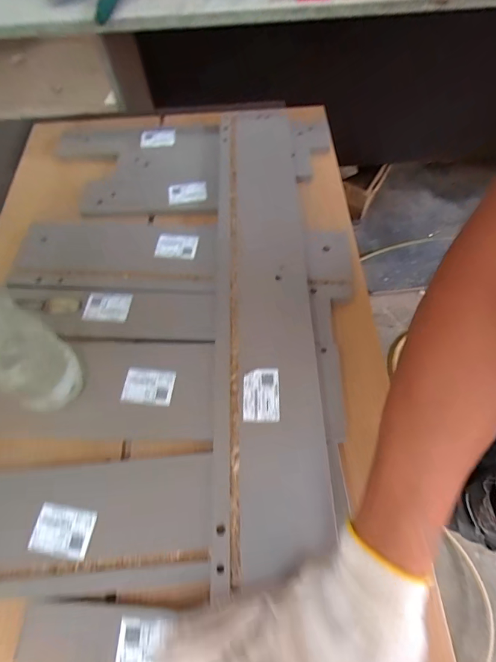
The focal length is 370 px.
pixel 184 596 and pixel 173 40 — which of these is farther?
pixel 173 40

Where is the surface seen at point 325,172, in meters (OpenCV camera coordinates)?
(0.129, -0.265, 0.621)

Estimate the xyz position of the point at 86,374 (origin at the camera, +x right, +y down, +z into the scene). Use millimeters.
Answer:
(-195, 53, 449)

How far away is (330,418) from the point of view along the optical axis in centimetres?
43.4

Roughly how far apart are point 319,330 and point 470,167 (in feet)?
4.588

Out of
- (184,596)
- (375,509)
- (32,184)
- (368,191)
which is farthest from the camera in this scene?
(368,191)

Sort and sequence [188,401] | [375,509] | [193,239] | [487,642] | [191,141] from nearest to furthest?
[375,509]
[188,401]
[193,239]
[191,141]
[487,642]

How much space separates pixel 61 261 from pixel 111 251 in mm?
74

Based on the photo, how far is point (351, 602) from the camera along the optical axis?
0.871 ft

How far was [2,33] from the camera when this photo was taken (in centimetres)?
65.0

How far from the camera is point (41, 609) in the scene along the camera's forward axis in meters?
0.351

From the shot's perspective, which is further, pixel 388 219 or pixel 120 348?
pixel 388 219

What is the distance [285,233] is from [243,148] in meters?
0.195

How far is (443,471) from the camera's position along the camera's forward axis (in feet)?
0.921

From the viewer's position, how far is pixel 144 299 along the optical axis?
51.0 centimetres

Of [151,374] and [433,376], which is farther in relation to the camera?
[151,374]

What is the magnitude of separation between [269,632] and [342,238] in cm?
46.6

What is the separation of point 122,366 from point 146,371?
0.031m

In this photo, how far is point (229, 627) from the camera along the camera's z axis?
0.300 metres

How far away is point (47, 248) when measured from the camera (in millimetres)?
552

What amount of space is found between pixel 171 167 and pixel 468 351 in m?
0.535

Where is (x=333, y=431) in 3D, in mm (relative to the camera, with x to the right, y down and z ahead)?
(97, 115, 424)

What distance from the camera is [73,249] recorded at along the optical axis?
549mm
